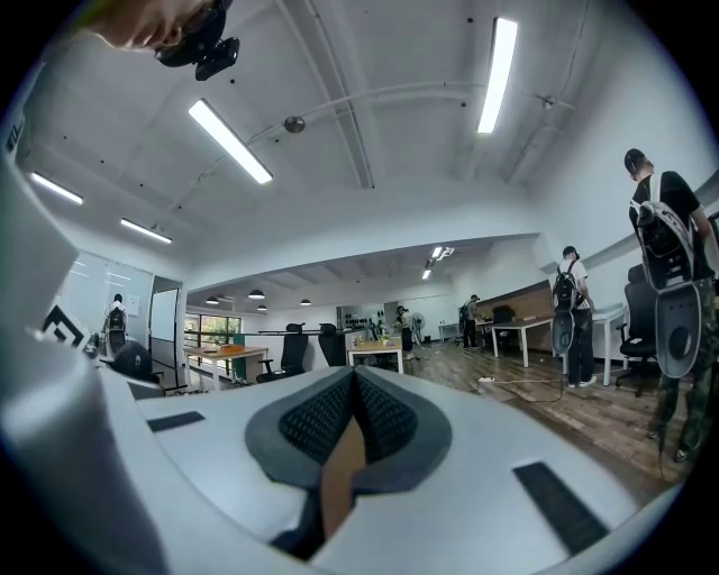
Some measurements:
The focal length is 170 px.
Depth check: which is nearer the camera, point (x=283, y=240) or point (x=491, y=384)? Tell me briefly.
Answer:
That would be point (x=491, y=384).
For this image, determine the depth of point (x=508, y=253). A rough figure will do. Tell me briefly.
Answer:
10 ft from the camera.
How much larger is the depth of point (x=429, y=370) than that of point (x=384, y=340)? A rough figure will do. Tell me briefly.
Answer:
That's about 2 ft.
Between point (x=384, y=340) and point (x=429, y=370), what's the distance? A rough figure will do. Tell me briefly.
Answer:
Approximately 5 ft.
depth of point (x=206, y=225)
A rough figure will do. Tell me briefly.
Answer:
11 ft.
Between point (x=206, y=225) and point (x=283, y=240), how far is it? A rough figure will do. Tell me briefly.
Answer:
approx 9 ft
